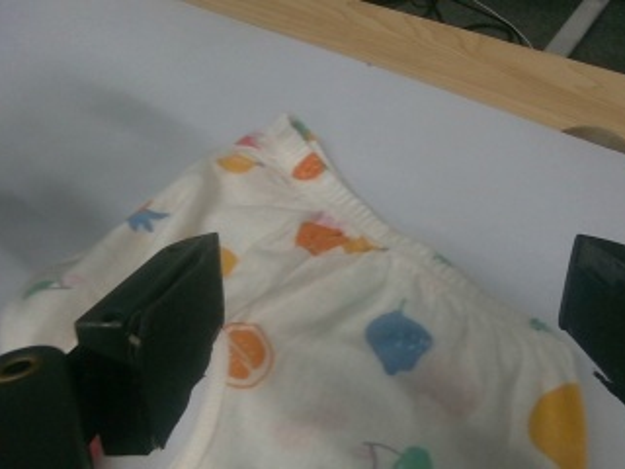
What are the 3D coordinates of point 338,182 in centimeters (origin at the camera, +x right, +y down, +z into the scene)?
(1.5, -2.8, 23.1)

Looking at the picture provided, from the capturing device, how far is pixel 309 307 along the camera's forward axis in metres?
0.187

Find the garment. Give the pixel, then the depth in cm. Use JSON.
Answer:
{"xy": [375, 333], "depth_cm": 18.0}

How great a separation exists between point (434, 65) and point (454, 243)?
0.173m

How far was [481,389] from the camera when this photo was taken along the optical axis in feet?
0.529

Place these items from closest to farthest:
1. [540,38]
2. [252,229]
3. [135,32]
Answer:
[252,229] → [135,32] → [540,38]

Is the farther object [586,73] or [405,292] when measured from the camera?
[586,73]

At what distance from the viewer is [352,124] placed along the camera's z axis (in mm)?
257

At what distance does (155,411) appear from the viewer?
0.223ft

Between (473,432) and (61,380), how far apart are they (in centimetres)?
14.4

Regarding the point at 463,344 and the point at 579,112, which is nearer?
the point at 463,344

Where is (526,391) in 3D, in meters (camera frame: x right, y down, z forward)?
(0.083, 0.061, 0.157)

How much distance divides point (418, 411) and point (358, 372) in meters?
0.028

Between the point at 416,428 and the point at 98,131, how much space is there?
0.850 ft

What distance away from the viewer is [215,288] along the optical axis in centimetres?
9.0

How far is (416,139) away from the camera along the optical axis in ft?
0.796

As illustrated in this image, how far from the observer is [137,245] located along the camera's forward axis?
0.203m

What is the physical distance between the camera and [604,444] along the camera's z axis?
145 mm
